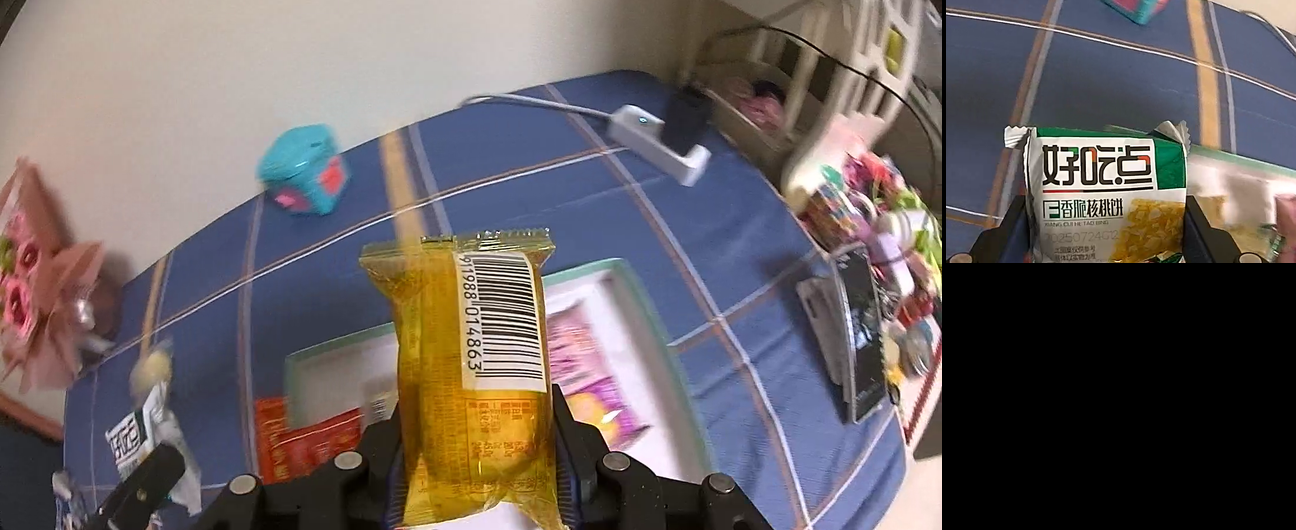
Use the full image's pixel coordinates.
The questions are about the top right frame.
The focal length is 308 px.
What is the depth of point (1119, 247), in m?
0.101
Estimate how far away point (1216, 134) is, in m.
0.342
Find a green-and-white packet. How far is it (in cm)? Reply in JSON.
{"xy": [1107, 200], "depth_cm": 10.4}
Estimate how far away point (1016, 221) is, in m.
0.093
